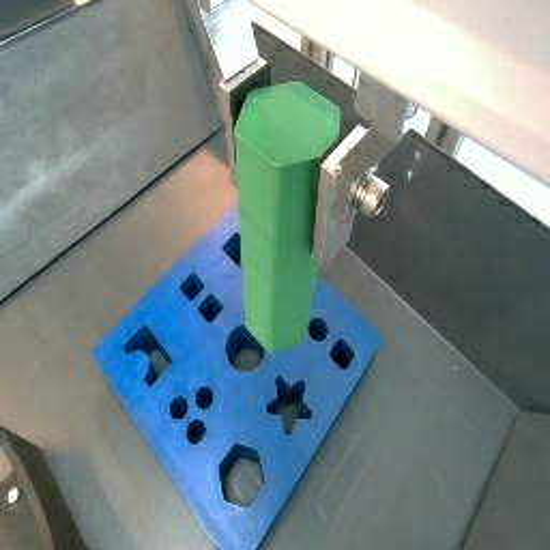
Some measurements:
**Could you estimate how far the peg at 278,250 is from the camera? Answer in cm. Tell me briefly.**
The depth of the peg at 278,250 is 12.9 cm.

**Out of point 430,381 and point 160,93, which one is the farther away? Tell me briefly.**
Comparing point 430,381 with point 160,93, the object at greater depth is point 160,93.

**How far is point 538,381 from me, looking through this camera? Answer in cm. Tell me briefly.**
In camera coordinates, point 538,381 has a depth of 35.1 cm.

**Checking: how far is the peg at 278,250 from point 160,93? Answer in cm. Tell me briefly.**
The direct distance between the peg at 278,250 and point 160,93 works out to 46.6 cm.

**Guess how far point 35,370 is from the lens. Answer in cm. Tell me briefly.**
Point 35,370 has a depth from the camera of 40.2 cm.

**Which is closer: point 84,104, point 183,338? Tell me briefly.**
The nearer to the camera, of point 84,104 and point 183,338, is point 183,338.

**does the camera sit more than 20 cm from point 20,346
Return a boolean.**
true

